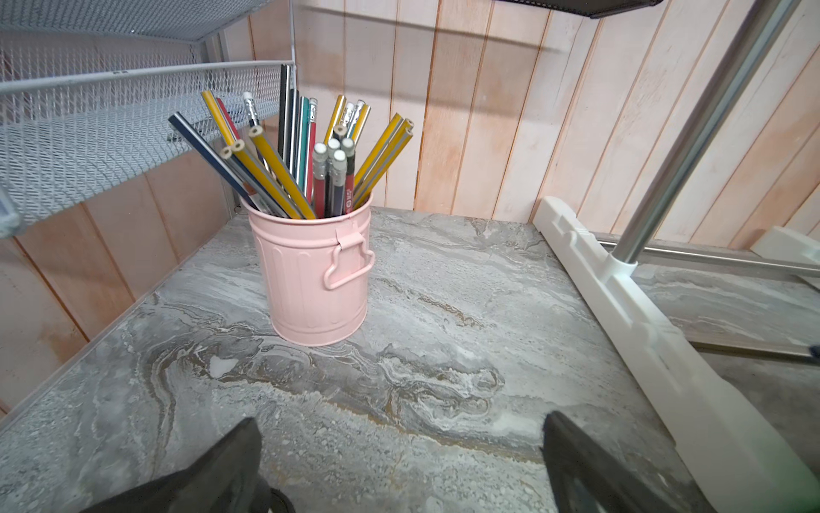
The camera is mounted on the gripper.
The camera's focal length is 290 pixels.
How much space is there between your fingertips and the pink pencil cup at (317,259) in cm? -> 13.0
